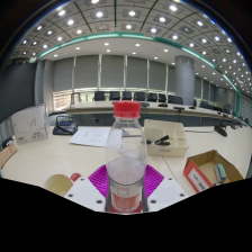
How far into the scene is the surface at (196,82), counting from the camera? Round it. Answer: about 208in
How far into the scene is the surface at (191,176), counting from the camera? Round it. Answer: about 10in
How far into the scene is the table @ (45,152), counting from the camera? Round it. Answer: about 14in
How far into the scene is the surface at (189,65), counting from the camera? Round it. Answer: about 118in
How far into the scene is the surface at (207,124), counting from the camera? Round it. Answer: about 91in
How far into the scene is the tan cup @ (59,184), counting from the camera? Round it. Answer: about 6in
